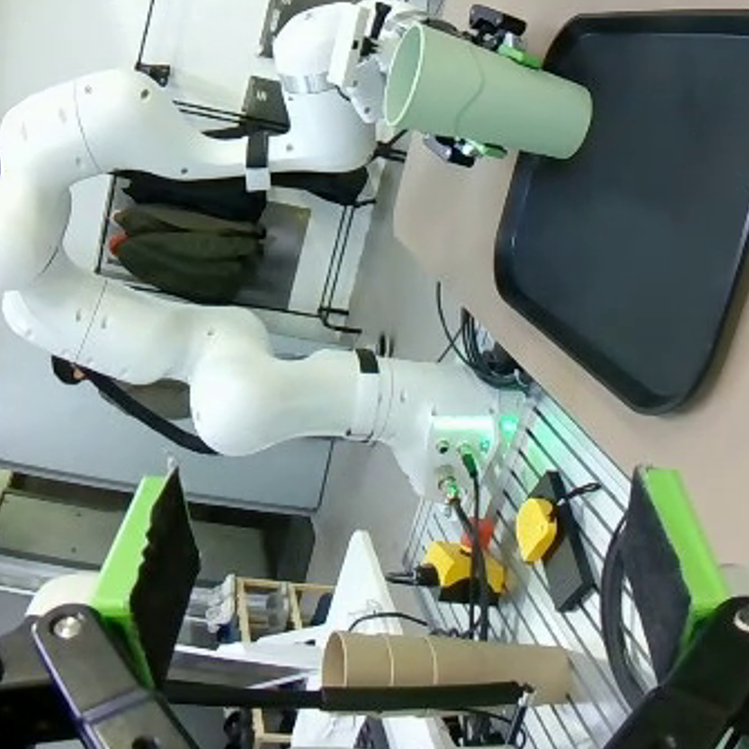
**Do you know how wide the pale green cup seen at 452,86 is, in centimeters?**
7.1

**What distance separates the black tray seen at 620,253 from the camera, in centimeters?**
57.8

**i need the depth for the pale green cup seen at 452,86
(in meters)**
0.620

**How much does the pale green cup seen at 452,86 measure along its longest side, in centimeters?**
17.3

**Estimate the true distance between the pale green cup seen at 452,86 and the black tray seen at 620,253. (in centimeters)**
18.2

